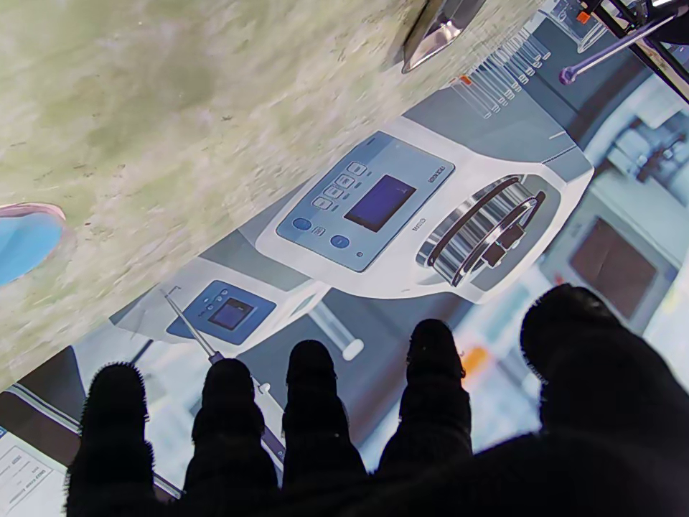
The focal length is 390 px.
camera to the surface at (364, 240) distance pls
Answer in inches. 26.8 in
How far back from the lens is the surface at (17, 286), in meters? 0.262 m
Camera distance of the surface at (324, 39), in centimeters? 30.1 cm
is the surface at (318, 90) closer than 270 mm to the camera No
